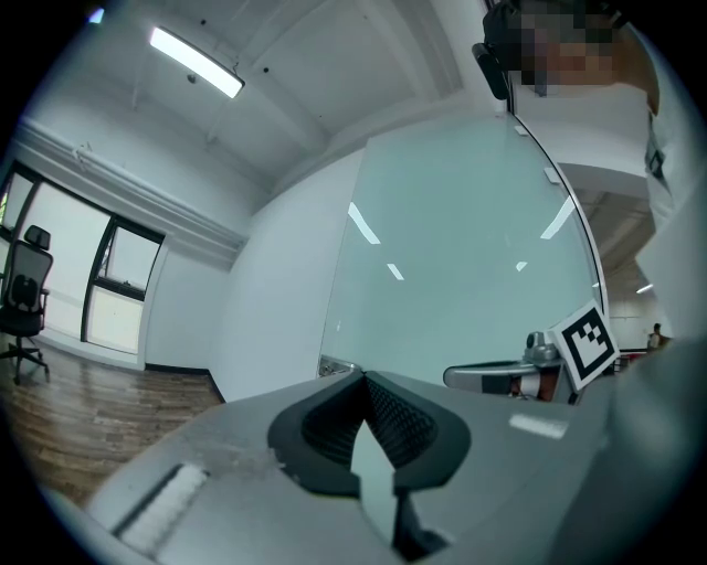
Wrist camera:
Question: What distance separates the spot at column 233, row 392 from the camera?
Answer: 1115 millimeters

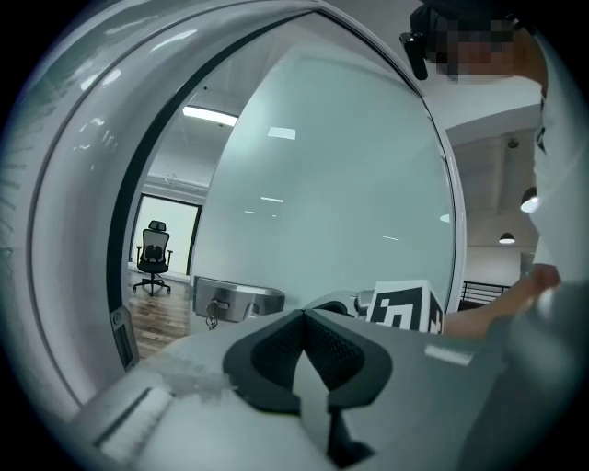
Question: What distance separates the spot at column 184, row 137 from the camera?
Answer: 2065 millimeters

